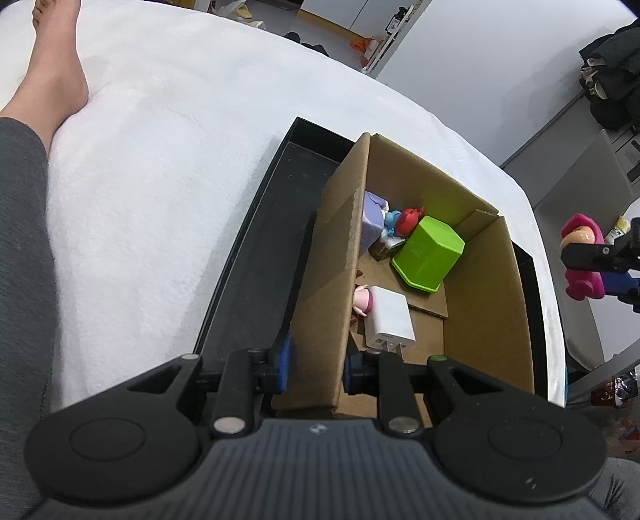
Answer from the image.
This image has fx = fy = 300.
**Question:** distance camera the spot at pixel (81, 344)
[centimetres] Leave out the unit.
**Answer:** 14.6

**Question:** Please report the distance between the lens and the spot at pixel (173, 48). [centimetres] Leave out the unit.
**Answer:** 32.6

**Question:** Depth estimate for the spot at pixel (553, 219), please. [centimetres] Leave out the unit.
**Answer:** 68.0

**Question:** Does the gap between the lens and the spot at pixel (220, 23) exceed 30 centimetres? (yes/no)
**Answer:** Yes

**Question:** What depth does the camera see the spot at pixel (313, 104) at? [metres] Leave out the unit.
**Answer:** 0.379

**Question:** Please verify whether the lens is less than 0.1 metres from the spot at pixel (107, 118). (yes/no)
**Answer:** No

